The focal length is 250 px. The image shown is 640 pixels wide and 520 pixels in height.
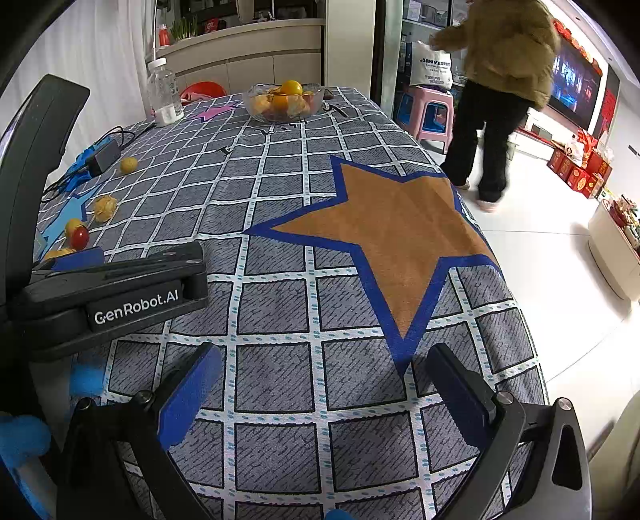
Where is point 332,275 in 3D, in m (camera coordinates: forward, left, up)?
(0.141, -0.006, -0.001)

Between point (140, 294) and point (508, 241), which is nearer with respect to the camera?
point (140, 294)

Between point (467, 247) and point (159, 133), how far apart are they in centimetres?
53.3

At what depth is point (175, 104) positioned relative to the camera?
0.360 m

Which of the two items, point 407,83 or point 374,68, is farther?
point 407,83

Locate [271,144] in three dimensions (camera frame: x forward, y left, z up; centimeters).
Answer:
(25.5, 6.0, 15.0)

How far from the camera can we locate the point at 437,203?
0.170 metres

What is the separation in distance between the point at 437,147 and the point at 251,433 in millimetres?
1933

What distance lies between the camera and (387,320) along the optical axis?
0.400 feet

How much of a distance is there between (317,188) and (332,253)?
0.073 meters

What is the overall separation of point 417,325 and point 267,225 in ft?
0.384

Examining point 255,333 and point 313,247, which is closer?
point 255,333

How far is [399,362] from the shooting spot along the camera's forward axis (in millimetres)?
108

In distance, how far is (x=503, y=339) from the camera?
0.105m

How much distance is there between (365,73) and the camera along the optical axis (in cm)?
106.2

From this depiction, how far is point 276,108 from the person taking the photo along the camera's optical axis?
0.287 m

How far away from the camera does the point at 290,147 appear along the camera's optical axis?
0.249 metres
